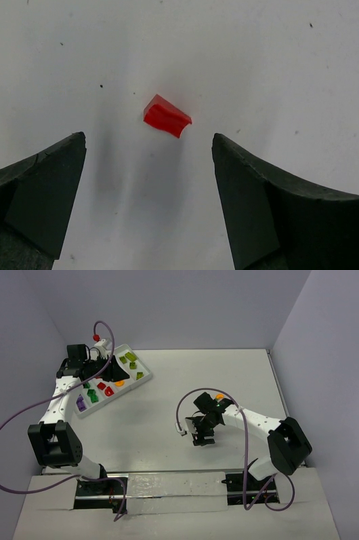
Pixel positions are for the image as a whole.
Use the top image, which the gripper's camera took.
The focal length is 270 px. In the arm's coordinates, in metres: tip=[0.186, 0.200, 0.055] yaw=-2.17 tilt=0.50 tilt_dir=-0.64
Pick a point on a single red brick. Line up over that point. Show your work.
Single red brick: at (167, 116)
Spot straight below the gripper: (148, 116)
Gap right in the image: about 0.012 m
Gap up in the image: about 0.000 m
Image right, in the arm's axes = (cos(yaw), sin(yaw)) = (cos(-2.17), sin(-2.17)) = (-0.564, -0.826)
Image up, in the arm's axes = (-sin(yaw), cos(yaw)) = (0.826, -0.564)
Move = gap right * image right + gap up * image up = 0.012 * (-0.564, -0.826) + 0.000 * (0.826, -0.564) = (-0.007, -0.010) m
Goal = tip + move = (0.186, 0.200) + (-0.007, -0.010) = (0.179, 0.190) m
Length of the move = sqrt((-0.007)^2 + (-0.010)^2) = 0.012 m
Lined up before the move (within 0.02 m)? 0.012 < 0.02, so yes
